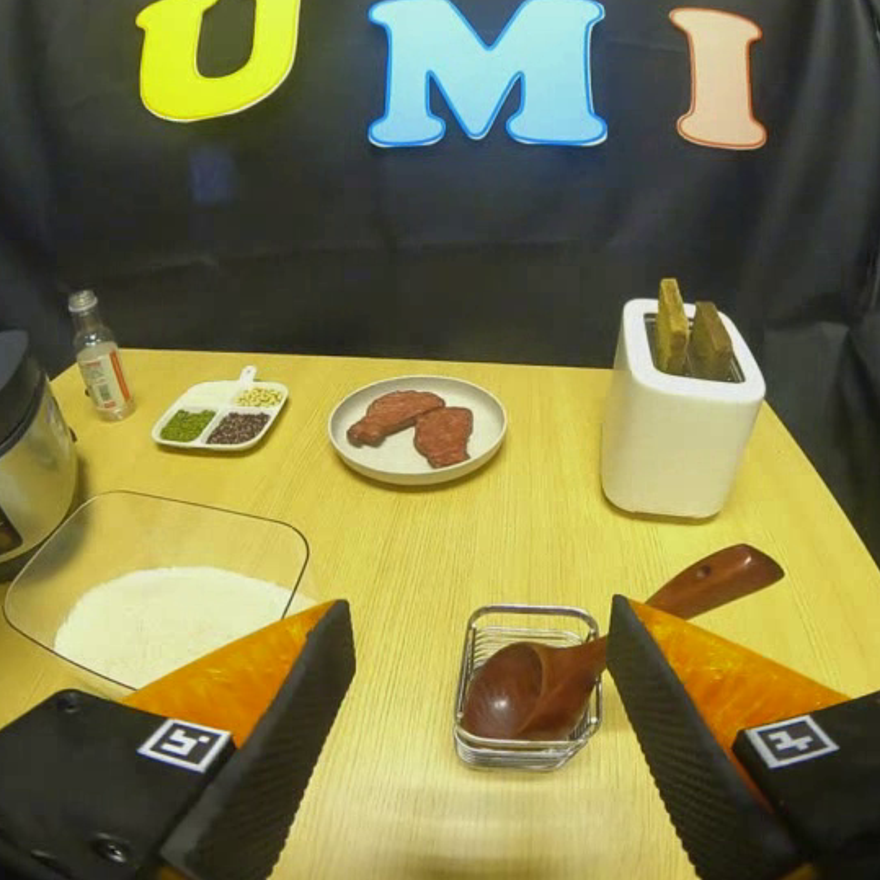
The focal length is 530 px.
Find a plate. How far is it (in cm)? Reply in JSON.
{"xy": [488, 425], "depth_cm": 59.6}
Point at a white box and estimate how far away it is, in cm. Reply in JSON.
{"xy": [680, 441], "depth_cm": 41.8}
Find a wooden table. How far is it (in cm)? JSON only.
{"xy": [475, 531], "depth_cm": 45.8}
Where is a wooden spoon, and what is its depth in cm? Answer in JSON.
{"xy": [541, 686], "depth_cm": 22.4}
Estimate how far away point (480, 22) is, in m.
0.592
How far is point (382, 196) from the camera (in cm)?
73.0
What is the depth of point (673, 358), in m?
0.418
